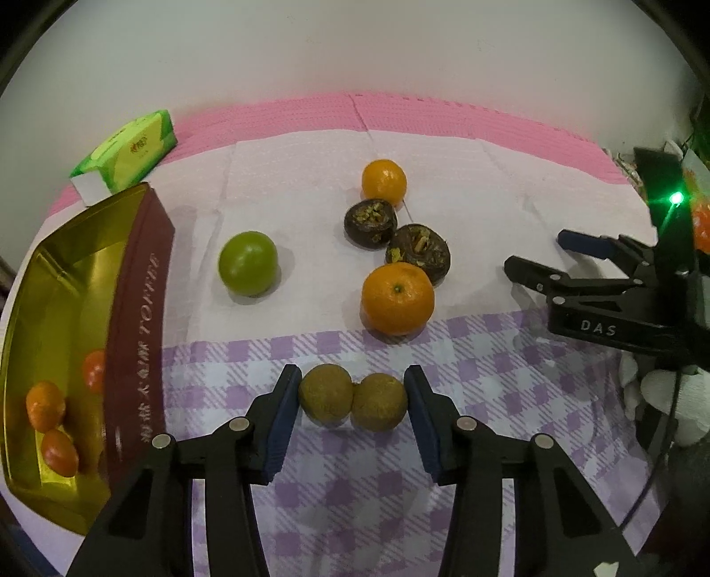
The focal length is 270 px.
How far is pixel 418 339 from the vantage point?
0.497ft

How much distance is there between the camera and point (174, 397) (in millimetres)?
126

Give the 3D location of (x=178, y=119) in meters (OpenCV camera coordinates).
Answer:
(-0.296, -0.307, 0.315)

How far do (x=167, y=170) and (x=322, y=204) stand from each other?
21.6cm

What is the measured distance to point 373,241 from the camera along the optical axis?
0.18 metres

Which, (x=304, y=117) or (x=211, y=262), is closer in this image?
(x=211, y=262)

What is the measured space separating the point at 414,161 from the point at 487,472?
0.876 feet

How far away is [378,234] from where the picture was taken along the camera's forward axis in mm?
173

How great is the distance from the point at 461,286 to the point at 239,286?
0.14m

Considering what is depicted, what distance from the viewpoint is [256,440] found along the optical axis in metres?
0.07

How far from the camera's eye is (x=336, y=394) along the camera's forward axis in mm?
104

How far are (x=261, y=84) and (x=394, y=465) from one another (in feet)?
1.60

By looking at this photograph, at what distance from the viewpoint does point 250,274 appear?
0.14 metres

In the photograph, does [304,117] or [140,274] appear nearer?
[140,274]

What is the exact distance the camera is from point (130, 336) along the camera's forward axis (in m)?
0.11

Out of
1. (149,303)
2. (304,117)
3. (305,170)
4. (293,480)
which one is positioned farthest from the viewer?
(304,117)

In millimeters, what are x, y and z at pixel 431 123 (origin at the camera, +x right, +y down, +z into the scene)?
(107, -242, 305)

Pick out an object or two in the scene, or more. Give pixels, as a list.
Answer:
- white glove [661,400]
